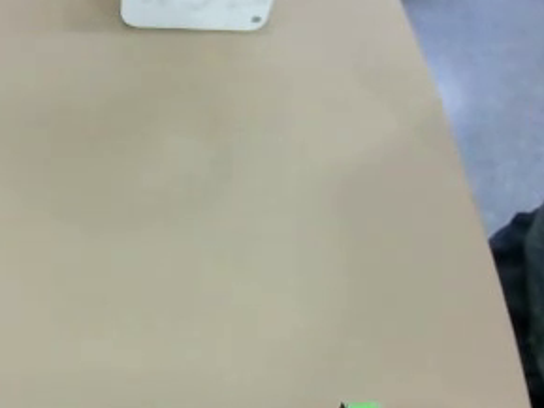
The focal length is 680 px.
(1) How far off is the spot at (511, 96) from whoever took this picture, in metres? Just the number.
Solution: 2.069
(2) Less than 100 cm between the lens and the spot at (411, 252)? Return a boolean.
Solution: true
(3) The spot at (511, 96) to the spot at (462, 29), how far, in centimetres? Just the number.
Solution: 28.0
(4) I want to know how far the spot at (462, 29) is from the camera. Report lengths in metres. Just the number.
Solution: 2.162
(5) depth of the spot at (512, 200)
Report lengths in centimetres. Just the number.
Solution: 186.3
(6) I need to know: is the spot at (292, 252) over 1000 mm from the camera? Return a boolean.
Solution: false
